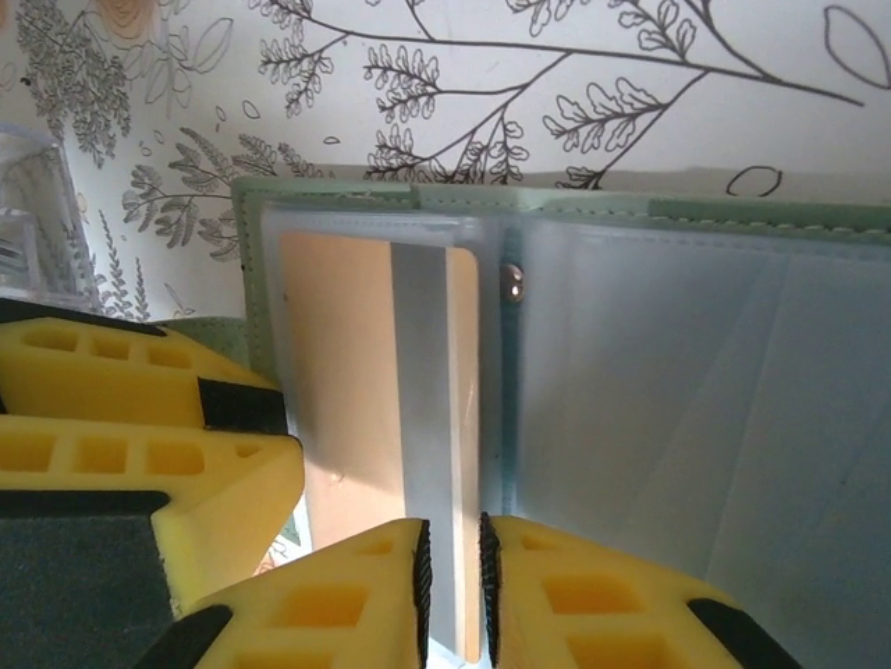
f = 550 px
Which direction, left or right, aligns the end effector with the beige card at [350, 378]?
left
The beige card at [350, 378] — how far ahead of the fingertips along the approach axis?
2.8 centimetres
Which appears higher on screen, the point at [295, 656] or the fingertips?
the fingertips
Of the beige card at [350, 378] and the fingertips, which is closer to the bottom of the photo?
the fingertips
